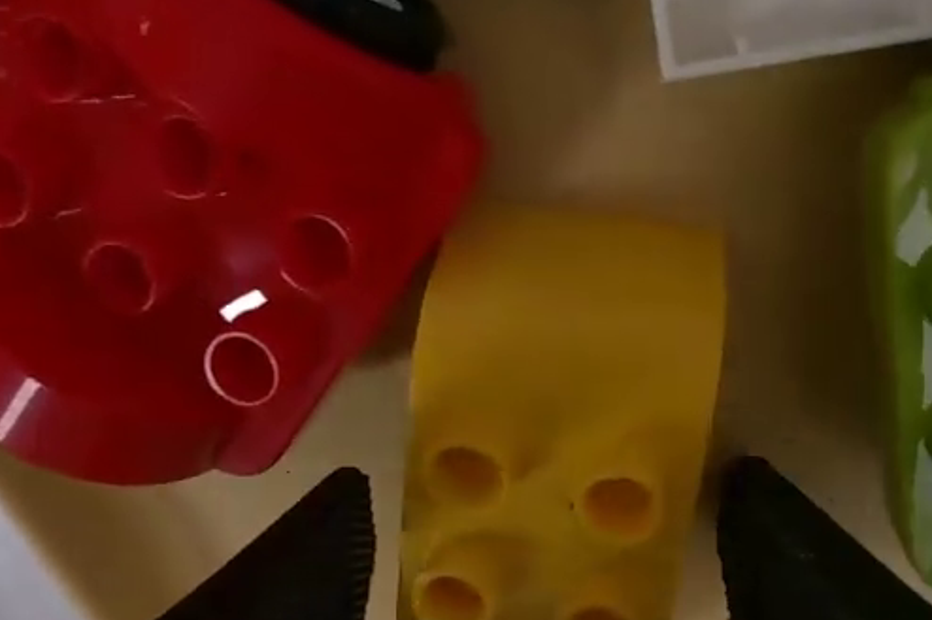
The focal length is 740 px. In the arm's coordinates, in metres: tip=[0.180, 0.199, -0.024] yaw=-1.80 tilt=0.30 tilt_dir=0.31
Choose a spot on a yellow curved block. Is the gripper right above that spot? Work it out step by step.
Yellow curved block: at (566, 345)
Spot straight below the gripper: (548, 504)
Error right in the image ≈ 0.005 m
Error up in the image ≈ 0.027 m
Image right, in the arm's axes = (cos(yaw), sin(yaw)) = (cos(-1.80), sin(-1.80)) = (-0.227, -0.974)
Image up, in the arm's axes = (-sin(yaw), cos(yaw)) = (0.974, -0.227)
Move = error right × image right + error up × image up = 0.005 × (-0.227, -0.974) + 0.027 × (0.974, -0.227) = (0.025, -0.011) m
Goal = tip + move = (0.180, 0.199) + (0.025, -0.011) = (0.205, 0.188) m
Length of the move = √(0.025² + (-0.011)²) = 0.027 m
Lined up (within 0.02 m)? 0.027 ≥ 0.02, so no
